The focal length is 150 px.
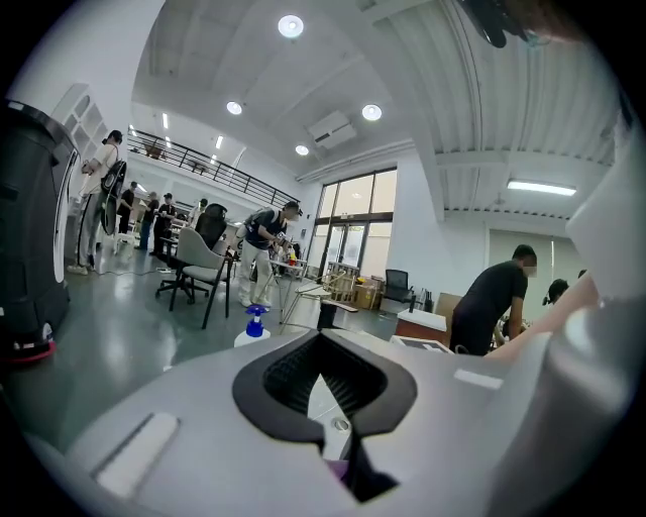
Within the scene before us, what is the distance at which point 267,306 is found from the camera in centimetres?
202.5

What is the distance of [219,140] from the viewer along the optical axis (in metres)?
4.674

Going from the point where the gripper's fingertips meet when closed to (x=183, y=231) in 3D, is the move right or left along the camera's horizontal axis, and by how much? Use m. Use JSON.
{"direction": "left", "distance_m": 1.028}

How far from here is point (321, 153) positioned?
19.258 ft

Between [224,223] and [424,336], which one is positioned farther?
[224,223]

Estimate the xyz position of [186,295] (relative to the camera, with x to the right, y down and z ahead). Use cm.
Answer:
(-158.2, 48.4, 148.0)

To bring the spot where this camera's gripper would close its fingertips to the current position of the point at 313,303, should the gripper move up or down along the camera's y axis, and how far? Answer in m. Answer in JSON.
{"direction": "down", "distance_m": 0.852}

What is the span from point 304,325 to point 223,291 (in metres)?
1.399

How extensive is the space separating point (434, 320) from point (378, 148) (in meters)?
4.973

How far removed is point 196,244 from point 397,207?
4.433 m

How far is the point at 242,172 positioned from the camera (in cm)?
519.3

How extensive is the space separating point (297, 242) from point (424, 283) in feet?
15.445

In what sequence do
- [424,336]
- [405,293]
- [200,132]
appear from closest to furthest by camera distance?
[424,336] < [405,293] < [200,132]

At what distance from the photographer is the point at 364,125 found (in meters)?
3.875

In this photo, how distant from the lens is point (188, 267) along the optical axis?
1185 millimetres

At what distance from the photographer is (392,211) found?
167.25 inches

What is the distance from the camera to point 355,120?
3809mm

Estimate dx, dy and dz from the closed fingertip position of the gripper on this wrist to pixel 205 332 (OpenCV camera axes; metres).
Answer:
(-0.906, 0.569, 0.877)

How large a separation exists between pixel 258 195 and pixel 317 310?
529.9 centimetres

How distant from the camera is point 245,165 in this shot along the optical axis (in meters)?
5.312

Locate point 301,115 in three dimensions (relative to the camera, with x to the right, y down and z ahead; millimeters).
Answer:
(-558, -4860, 4190)

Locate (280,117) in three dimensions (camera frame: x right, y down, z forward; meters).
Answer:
(-1.355, -5.019, 4.355)

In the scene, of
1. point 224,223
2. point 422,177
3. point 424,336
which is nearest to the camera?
point 424,336

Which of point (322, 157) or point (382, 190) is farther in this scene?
point (322, 157)

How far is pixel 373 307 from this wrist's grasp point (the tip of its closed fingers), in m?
3.701

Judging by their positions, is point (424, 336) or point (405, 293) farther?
point (405, 293)

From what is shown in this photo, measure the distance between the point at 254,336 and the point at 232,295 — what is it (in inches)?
87.42
